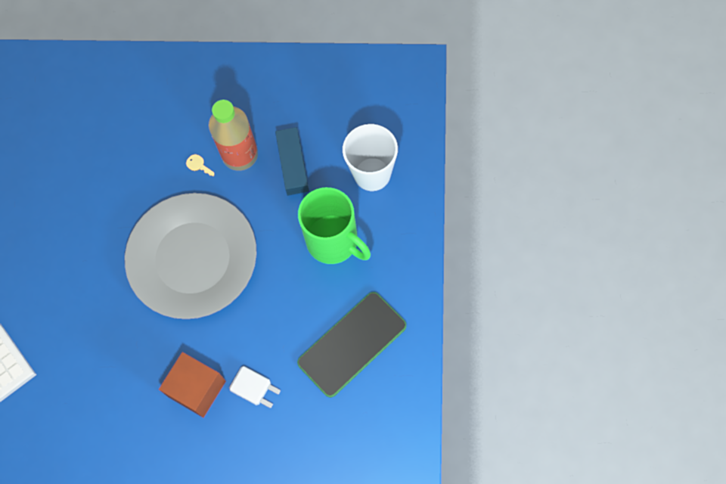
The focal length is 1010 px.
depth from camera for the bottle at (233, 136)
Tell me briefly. Somewhere near 1.4 meters.
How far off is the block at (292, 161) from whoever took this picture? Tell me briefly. Roughly 1.5 meters.
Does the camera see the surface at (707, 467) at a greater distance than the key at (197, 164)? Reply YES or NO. YES.
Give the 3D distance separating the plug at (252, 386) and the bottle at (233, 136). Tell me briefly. I get 0.4 meters.
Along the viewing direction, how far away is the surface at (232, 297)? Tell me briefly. Estimated at 1.5 meters.
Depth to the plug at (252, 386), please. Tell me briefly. About 1.4 meters from the camera.
